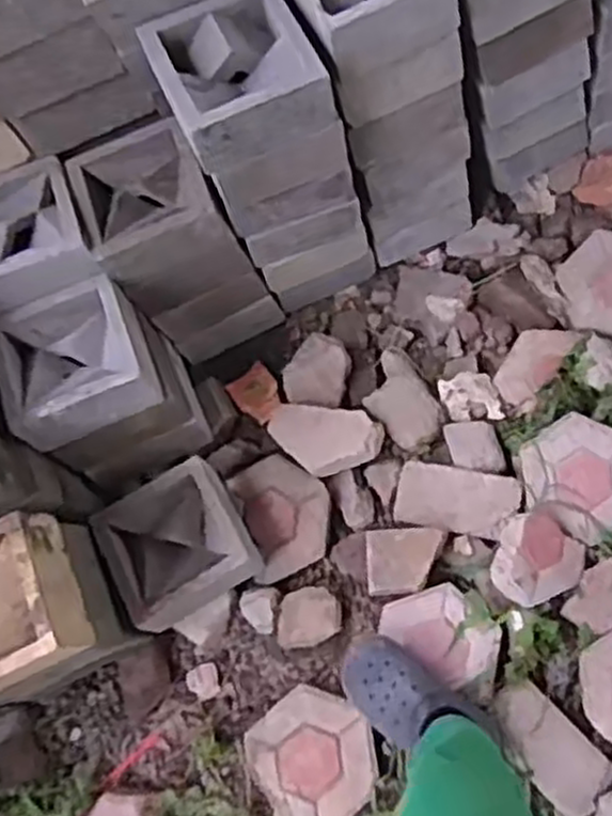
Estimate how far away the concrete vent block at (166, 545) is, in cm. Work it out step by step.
Endpoints: (113, 584), (238, 510)
Physical span ≈ 23.9 cm
Apparent span = sqrt((238 - 113)^2 + (584 - 510)^2) = 145 px
Focal length ≈ 830 px
Distance from the camera = focal length * physical span / apparent span = 830 * 23.9 / 145 = 136.8 cm
